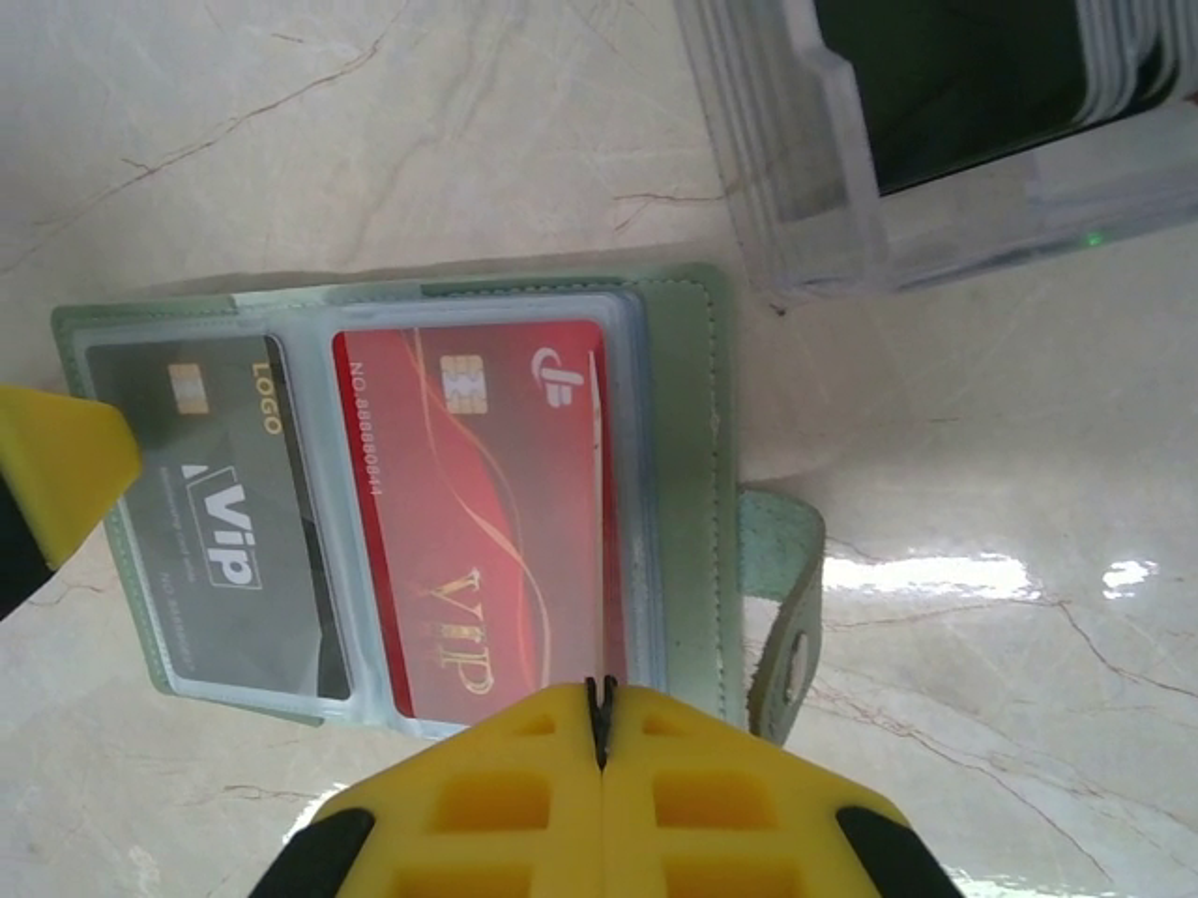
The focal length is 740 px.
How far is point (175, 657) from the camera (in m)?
0.192
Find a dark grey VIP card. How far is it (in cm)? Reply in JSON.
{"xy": [218, 504], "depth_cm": 16.7}
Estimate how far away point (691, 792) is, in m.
0.070
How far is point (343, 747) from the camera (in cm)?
18.9
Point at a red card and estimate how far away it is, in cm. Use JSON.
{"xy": [476, 434], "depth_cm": 14.3}
